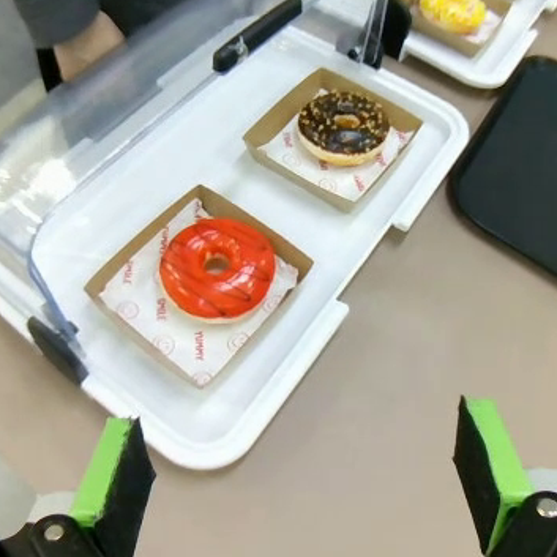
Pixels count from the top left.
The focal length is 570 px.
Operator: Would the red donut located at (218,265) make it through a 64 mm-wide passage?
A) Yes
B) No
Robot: B
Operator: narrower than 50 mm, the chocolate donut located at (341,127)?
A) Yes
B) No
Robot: B
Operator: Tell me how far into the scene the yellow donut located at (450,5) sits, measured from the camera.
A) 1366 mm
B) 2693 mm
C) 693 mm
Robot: C
